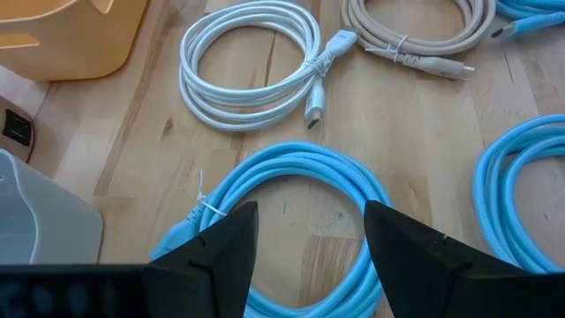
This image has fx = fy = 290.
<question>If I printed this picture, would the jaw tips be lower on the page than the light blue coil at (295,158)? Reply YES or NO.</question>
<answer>YES</answer>
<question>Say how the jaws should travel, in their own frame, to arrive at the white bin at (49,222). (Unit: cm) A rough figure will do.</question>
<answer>15 cm left, 3 cm down, 5 cm forward</answer>
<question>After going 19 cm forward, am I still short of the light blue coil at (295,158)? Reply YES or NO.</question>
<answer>NO</answer>
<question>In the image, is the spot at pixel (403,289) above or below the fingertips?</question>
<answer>below</answer>
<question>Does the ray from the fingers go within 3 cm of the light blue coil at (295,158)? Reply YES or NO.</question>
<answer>YES</answer>
